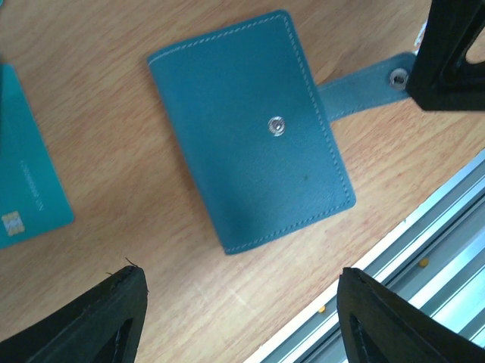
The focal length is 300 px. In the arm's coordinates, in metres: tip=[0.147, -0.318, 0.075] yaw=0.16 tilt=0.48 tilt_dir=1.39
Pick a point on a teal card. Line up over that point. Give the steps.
Teal card: pixel (34, 204)
Spot straight below the gripper: (225, 248)
Gap right in the picture ≈ -0.096 m
Gap up in the picture ≈ 0.020 m
Picture right, in the arm's axes = (cos(yaw), sin(yaw)) = (cos(0.16), sin(0.16)) = (0.987, 0.159)
Picture up, in the arm's axes = (-sin(yaw), cos(yaw)) = (-0.159, 0.987)
Move = gap right × picture right + gap up × picture up = -0.096 × (0.987, 0.159) + 0.020 × (-0.159, 0.987) = (-0.098, 0.004) m
Goal = tip + move = (0.147, -0.318) + (-0.098, 0.004) = (0.049, -0.314) m
Length of the move = √((-0.098)² + 0.004²) = 0.098 m
Lined up already (within 0.02 m)? 0.098 ≥ 0.02, so no
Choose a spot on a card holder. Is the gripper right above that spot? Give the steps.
Card holder: pixel (238, 90)
Spot straight below the gripper: (225, 248)
Gap right in the picture ≈ 0.005 m
Gap up in the picture ≈ 0.075 m
Picture right, in the arm's axes = (cos(yaw), sin(yaw)) = (cos(0.16), sin(0.16)) = (0.987, 0.159)
Picture up, in the arm's axes = (-sin(yaw), cos(yaw)) = (-0.159, 0.987)
Move = gap right × picture right + gap up × picture up = 0.005 × (0.987, 0.159) + 0.075 × (-0.159, 0.987) = (-0.007, 0.075) m
Goal = tip + move = (0.147, -0.318) + (-0.007, 0.075) = (0.140, -0.243) m
Length of the move = √((-0.007)² + 0.075²) = 0.075 m
Lined up (within 0.02 m)? 0.075 ≥ 0.02, so no
